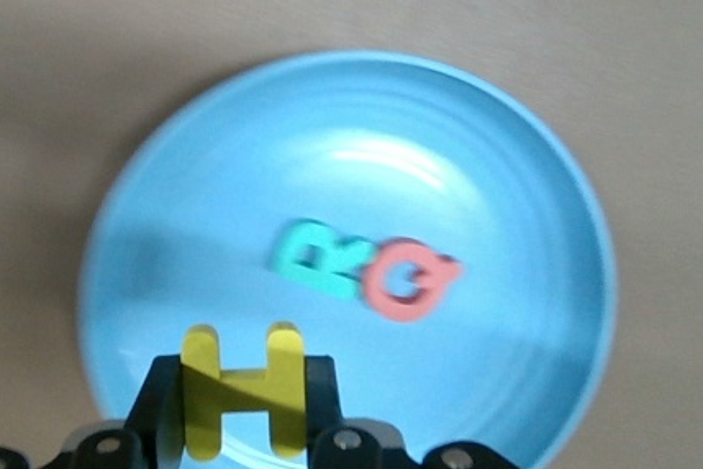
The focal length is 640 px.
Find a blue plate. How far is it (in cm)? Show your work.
Position in the image: (377, 202)
Endpoints: (100, 211), (615, 286)
Size in pixels = √((615 − 100)² + (286 − 211)²) = 520 px
Physical size ≈ 19.0 cm
Depth = focal length × physical size ÷ size in pixels = 640 × 19.0 ÷ 520 = 23.4 cm
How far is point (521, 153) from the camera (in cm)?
23.6
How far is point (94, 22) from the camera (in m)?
0.232
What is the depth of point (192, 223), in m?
0.240
